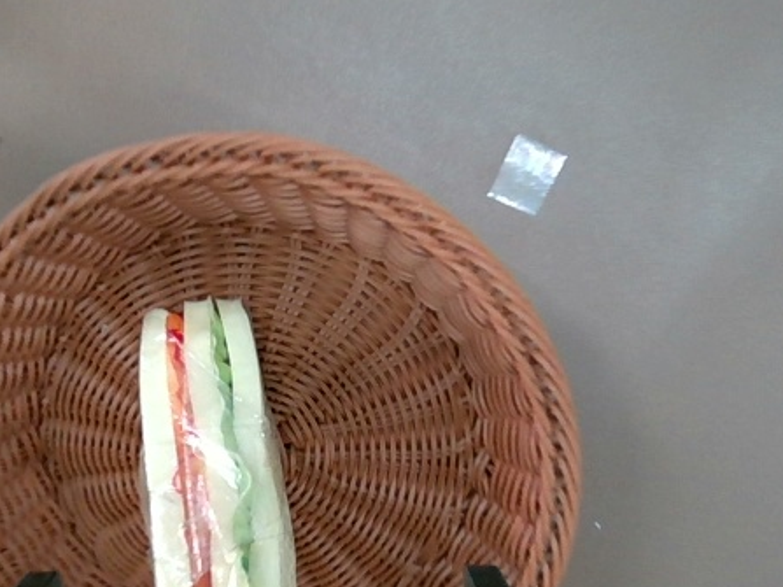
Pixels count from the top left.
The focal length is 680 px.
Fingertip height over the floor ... 6.9 inches
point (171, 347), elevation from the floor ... 2.2 inches
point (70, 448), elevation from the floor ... 0.7 inches
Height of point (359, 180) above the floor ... 2.3 inches
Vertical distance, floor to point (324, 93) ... 0.0 inches
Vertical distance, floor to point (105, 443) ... 0.9 inches
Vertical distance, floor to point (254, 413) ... 2.7 inches
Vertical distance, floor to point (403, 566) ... 0.7 inches
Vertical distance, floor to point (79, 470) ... 0.7 inches
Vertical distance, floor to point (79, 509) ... 0.7 inches
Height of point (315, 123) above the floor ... 0.0 inches
